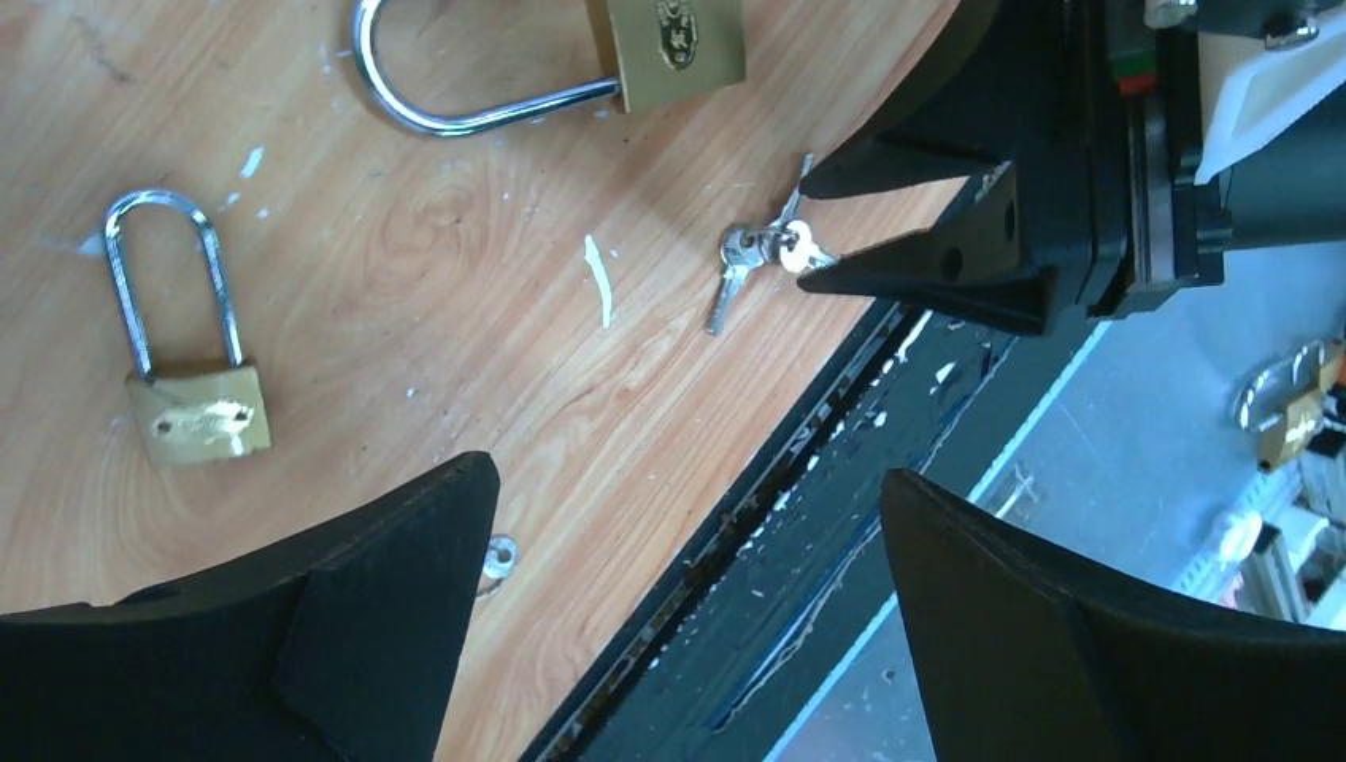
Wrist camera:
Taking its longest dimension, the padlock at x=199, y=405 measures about 2.9 inches.
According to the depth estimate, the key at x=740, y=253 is 10.3 inches from the camera.
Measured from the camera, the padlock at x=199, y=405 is 7.3 inches away.
